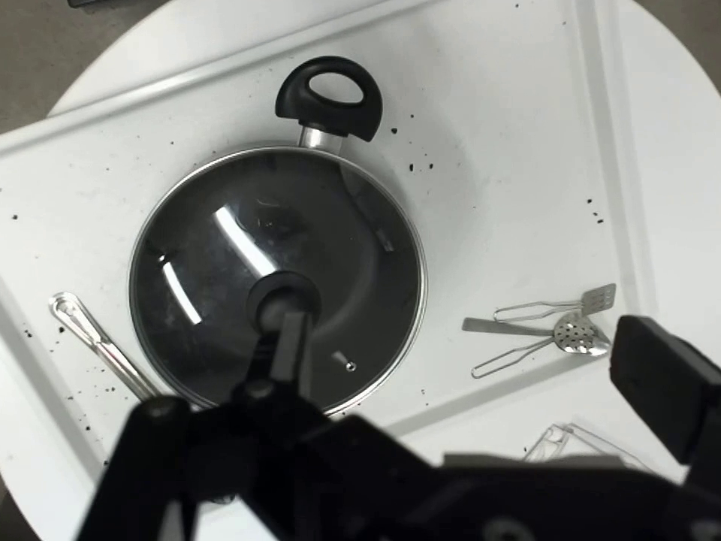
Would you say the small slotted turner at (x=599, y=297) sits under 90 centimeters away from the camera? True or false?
true

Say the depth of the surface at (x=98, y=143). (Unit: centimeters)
about 52.4 centimeters

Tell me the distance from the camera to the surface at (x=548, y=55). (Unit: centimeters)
about 54.3 centimeters

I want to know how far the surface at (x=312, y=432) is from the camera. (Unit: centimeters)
about 9.7 centimeters

